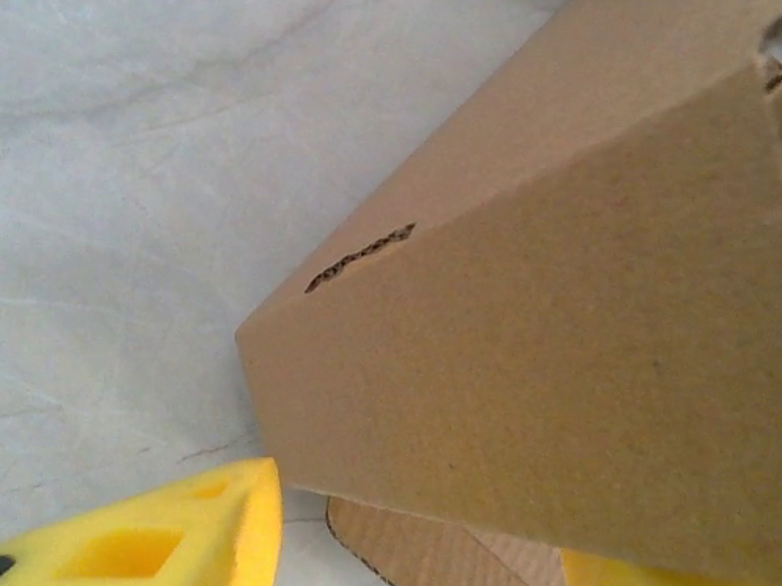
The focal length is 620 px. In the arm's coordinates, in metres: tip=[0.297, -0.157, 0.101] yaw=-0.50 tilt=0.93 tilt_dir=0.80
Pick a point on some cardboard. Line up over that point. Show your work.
Cardboard: at (616, 327)
Where the gripper would land: (418, 493)
Error right in the picture ≈ 0.003 m
Error up in the picture ≈ 0.012 m
Picture right, in the arm's axes = (cos(yaw), sin(yaw)) = (cos(-0.50), sin(-0.50)) = (0.878, -0.479)
Picture up, in the arm's axes = (-sin(yaw), cos(yaw)) = (0.479, 0.878)
Move = error right × picture right + error up × picture up = 0.003 × (0.878, -0.479) + 0.012 × (0.479, 0.878) = (0.008, 0.009) m
New position = tip + move = (0.297, -0.157) + (0.008, 0.009) = (0.305, -0.148) m
Distance to move = √(0.008² + 0.009²) = 0.012 m
Lined up to begin with (within 0.02 m)? 0.012 < 0.02, so yes
